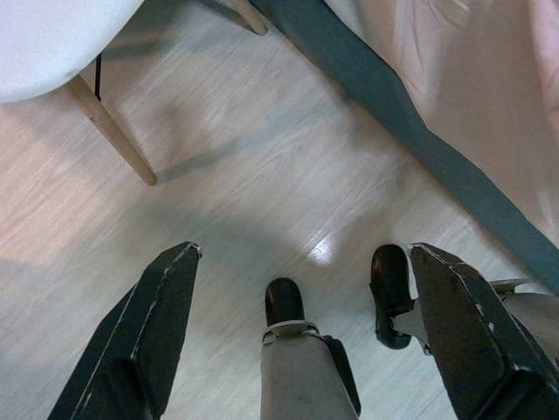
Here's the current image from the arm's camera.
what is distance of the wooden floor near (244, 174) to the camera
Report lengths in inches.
About 26.1in from the camera.

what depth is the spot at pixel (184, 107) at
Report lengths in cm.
It's 65.5cm away.

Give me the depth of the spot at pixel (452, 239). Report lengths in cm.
Depth: 68.1cm.

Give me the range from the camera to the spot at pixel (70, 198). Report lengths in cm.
It's 64.9cm away.

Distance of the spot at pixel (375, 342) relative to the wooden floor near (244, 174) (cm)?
Around 39.7cm.

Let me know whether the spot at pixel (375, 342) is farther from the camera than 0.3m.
Yep.

